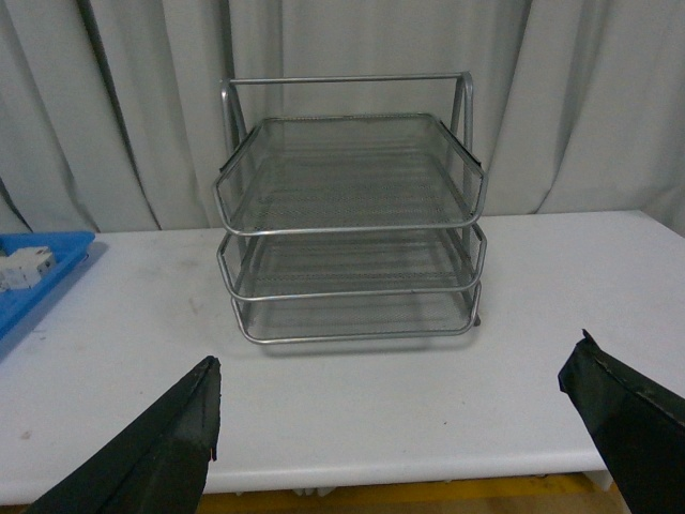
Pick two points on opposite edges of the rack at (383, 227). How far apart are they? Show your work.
Physical size ≈ 24.6 cm
Opposite edges: (219, 212), (483, 204)
Size in the image = √((483 − 219)² + (212 − 204)²) = 264 px
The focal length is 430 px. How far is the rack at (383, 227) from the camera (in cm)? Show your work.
Distance = focal length × physical size ÷ size in the image = 430 × 24.6 ÷ 264 = 40.1 cm
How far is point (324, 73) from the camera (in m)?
0.617
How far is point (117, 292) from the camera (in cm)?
59.2
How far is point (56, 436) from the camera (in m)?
0.395
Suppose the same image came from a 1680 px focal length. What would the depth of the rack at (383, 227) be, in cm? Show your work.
Distance = focal length × physical size ÷ size in the image = 1680 × 24.6 ÷ 264 = 156.5 cm
